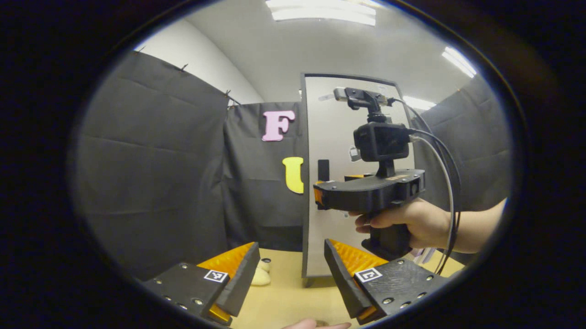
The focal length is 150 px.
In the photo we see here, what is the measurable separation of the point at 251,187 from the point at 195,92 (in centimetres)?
106.1

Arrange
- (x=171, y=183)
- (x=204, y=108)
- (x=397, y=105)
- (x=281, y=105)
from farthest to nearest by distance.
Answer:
(x=281, y=105)
(x=204, y=108)
(x=171, y=183)
(x=397, y=105)

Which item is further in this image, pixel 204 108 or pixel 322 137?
pixel 204 108

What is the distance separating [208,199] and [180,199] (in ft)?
0.854

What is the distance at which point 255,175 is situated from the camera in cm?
121.9

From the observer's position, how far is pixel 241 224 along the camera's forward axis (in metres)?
1.133

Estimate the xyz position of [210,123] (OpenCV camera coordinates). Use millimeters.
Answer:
(-708, -425, 1079)

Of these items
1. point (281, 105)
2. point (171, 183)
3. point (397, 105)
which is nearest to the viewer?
point (397, 105)

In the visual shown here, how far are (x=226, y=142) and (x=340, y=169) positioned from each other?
1103 mm

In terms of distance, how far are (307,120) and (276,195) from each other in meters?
0.823

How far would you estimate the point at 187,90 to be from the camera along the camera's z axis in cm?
77.8

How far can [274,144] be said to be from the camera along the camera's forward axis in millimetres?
1314

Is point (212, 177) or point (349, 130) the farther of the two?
point (212, 177)

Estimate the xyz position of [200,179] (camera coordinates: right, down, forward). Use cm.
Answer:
(-68.6, 10.8, 94.0)

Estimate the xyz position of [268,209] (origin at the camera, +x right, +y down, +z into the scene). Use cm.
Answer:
(-19.7, 40.0, 114.4)

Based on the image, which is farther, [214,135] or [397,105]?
[214,135]

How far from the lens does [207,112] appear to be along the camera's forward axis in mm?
1033

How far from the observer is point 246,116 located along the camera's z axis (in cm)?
136.0

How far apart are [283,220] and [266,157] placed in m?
0.627

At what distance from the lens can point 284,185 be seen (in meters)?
1.182

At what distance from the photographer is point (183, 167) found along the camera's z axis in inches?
31.75

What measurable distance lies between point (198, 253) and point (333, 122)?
4.112 ft

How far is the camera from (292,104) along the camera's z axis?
141.6 centimetres
